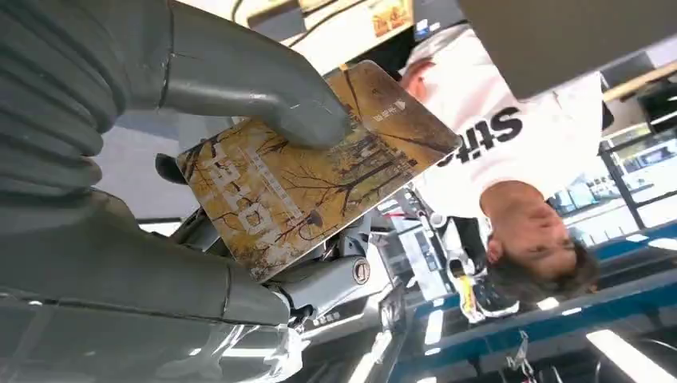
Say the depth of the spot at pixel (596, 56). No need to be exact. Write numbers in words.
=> twenty-eight centimetres
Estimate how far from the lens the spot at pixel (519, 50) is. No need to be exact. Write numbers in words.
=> thirty-one centimetres
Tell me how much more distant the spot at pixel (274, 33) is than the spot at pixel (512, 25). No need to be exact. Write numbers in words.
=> fourteen centimetres
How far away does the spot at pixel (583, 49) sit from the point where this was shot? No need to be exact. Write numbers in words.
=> twenty-nine centimetres
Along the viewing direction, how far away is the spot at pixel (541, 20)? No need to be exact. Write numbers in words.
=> thirty centimetres
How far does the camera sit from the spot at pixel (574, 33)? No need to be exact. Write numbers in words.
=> twenty-nine centimetres
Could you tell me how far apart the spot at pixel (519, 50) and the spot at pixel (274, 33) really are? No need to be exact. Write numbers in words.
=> twenty-nine centimetres
